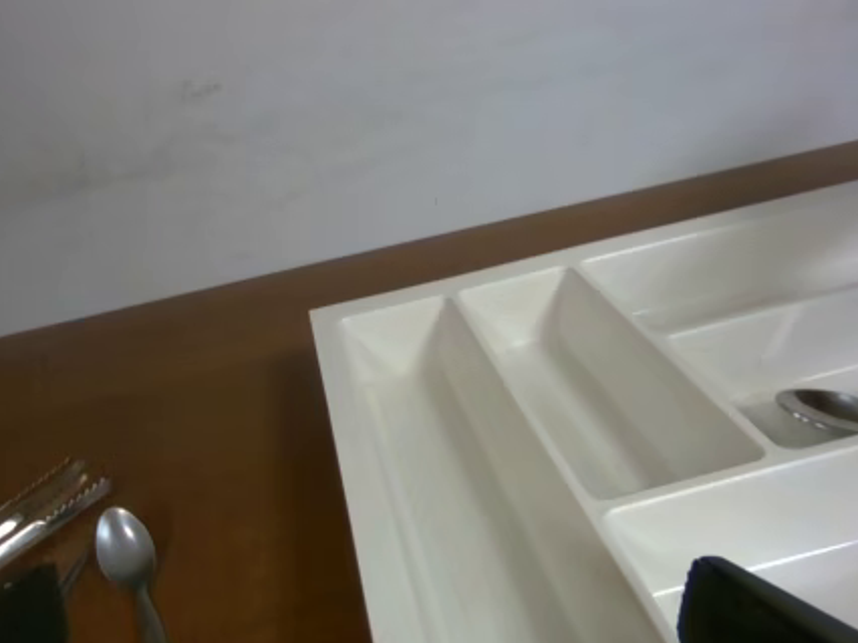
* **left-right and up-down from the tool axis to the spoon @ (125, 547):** Left by 123mm, down by 151mm.
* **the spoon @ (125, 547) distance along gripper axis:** 178mm.
